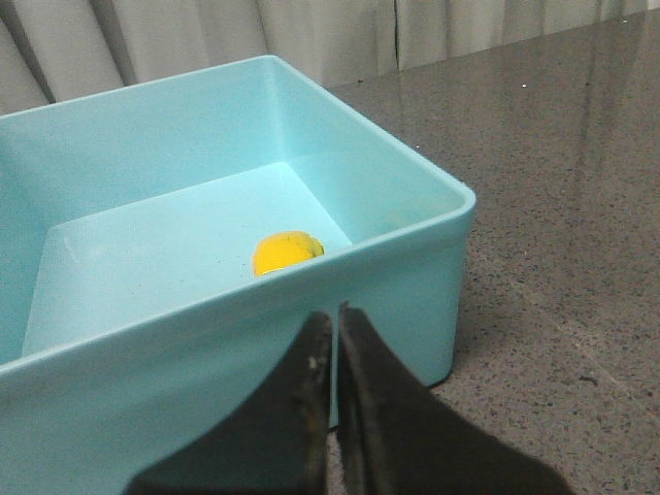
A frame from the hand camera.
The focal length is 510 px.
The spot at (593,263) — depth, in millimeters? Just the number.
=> 317
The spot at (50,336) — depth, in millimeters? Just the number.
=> 321
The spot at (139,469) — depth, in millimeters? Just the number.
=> 211
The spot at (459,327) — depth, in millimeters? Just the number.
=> 288
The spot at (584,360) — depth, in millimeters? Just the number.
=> 259
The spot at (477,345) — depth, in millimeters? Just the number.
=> 275
